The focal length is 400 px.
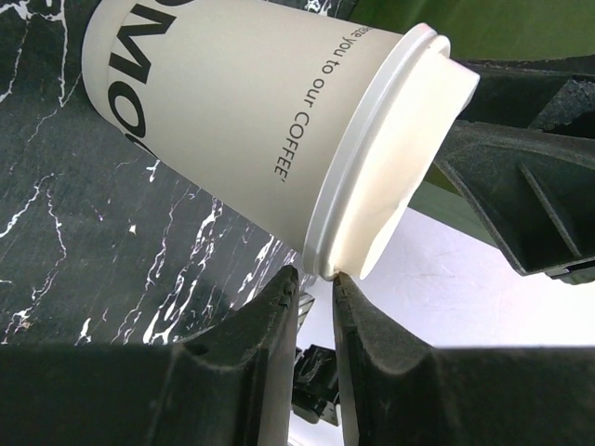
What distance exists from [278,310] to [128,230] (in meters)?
0.139

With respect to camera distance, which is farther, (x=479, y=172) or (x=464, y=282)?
(x=464, y=282)

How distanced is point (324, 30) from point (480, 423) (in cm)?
11.4

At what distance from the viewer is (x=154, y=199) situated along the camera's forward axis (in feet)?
0.714

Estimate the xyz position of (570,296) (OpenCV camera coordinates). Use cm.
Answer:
(50.6, 13.7, 71.0)

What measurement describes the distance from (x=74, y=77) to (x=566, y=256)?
19.8cm

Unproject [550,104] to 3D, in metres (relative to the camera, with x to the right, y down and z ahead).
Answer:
(0.104, -0.049, 0.158)

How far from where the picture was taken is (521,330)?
0.728 meters

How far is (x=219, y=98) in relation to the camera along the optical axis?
120 mm

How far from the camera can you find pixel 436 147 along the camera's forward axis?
0.112 meters

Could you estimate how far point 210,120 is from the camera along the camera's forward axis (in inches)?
4.82

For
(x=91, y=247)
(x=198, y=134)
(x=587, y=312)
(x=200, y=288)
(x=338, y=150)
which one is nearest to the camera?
(x=338, y=150)

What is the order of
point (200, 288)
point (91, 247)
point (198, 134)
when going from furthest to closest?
1. point (200, 288)
2. point (91, 247)
3. point (198, 134)

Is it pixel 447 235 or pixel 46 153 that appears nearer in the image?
pixel 46 153

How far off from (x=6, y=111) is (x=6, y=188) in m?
0.027

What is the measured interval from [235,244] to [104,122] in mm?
192

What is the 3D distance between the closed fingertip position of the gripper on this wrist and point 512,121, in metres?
0.109

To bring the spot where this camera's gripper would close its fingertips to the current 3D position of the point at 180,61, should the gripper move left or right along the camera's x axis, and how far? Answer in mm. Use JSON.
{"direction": "left", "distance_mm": 42}

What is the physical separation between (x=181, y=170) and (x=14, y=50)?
0.059 m

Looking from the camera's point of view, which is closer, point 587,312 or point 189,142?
point 189,142

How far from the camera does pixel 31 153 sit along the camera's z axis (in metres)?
0.144

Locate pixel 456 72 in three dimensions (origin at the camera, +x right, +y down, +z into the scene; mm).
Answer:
(46, -43, 113)

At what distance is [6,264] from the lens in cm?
15.6

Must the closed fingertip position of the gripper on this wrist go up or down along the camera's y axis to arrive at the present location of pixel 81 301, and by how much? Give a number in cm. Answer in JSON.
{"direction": "down", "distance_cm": 2.0}

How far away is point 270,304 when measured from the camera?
10.4cm

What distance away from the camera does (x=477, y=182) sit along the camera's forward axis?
147 millimetres

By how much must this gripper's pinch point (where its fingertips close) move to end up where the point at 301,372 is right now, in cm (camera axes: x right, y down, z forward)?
(0.0, 17.1, 36.1)
